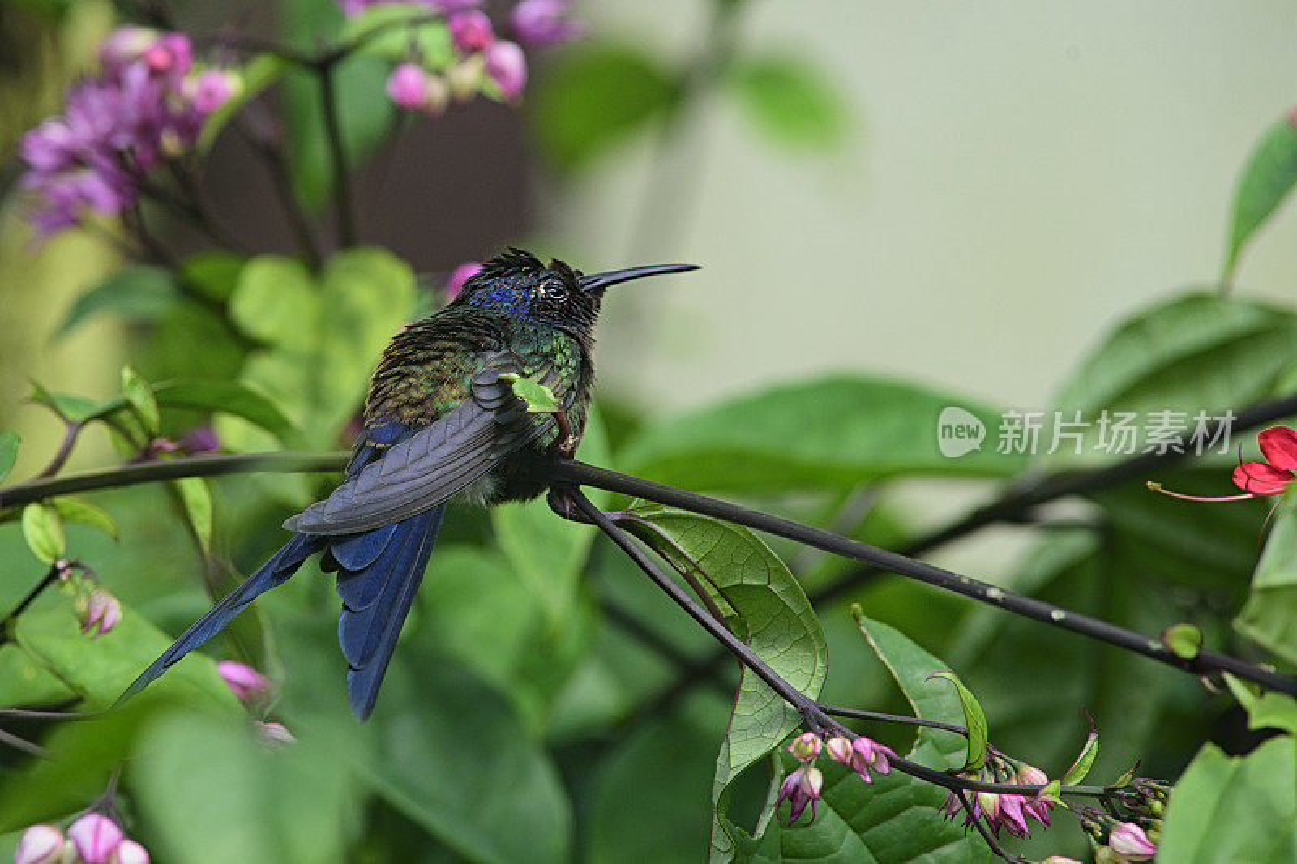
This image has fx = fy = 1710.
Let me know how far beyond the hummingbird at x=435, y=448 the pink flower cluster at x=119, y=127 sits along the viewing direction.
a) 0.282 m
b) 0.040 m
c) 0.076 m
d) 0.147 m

d) 0.147 m

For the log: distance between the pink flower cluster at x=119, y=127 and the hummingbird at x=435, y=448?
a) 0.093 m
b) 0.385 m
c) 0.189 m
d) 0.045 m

c) 0.189 m

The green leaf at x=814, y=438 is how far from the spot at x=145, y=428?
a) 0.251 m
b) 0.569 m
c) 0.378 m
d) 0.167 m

d) 0.167 m

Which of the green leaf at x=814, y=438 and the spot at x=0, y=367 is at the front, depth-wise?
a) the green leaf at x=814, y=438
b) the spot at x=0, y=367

a) the green leaf at x=814, y=438

